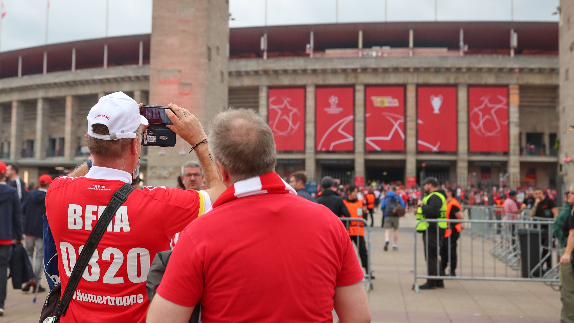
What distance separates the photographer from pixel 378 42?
4266 centimetres

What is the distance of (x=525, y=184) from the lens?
126 ft

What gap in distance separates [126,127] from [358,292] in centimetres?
124

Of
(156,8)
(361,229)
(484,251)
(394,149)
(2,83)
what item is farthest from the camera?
(2,83)

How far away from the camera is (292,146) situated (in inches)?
1506

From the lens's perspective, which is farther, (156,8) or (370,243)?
(156,8)

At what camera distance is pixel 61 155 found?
4469 cm

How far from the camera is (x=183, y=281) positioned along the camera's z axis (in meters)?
1.35

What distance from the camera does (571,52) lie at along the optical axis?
23609 millimetres

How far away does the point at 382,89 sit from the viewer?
38094 mm

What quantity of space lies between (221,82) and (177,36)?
2.66m

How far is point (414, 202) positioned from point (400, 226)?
10169 mm

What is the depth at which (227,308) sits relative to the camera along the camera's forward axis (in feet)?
4.52

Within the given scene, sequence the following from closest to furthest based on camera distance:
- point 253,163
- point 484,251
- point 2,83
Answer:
point 253,163
point 484,251
point 2,83

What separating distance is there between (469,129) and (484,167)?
15.7 feet

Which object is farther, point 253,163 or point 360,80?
point 360,80

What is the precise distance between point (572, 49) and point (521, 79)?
47.4 feet

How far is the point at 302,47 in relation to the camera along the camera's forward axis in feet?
142

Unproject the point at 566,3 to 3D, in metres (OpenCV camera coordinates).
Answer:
(16.30, -9.20, 23.45)

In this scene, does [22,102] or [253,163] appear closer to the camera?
[253,163]

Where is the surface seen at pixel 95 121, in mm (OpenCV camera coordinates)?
(-841, -176, 1771)

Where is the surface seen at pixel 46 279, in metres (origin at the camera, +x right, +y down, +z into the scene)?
(-1.27, 0.62, 2.12)

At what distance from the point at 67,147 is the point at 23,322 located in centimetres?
4273
